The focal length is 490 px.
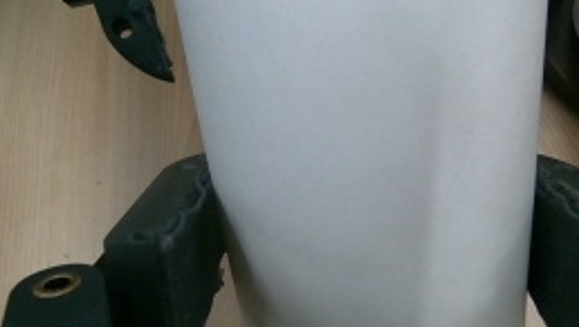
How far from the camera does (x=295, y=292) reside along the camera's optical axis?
7.7cm

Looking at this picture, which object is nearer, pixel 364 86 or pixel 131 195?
pixel 364 86

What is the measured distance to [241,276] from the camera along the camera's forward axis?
0.280 feet

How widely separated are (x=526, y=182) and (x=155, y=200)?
5.9 cm

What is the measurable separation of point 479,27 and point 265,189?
0.120 feet

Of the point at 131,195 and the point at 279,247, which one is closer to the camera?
the point at 279,247

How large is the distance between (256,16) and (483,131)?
0.03 metres

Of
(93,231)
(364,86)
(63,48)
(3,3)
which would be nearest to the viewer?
(364,86)

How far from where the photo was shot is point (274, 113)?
67mm

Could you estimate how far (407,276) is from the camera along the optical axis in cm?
7.1

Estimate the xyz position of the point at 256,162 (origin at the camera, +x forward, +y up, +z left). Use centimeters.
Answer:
(7.1, 0.0, 0.5)

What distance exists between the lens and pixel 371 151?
0.213 feet

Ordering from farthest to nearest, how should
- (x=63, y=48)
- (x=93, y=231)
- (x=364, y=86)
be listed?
1. (x=63, y=48)
2. (x=93, y=231)
3. (x=364, y=86)

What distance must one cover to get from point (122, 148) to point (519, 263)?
0.19m

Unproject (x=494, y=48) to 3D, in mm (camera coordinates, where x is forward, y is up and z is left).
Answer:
(62, 15, -27)

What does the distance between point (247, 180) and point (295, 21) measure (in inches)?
0.99

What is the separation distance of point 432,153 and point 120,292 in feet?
0.16

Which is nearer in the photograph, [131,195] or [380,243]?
[380,243]

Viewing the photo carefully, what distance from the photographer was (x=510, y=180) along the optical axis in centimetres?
7.1

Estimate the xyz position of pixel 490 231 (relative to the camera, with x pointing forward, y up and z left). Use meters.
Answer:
(0.071, -0.010, -0.030)

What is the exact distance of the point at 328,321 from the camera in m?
0.08

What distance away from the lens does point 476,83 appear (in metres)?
0.06

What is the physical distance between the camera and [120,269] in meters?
0.07
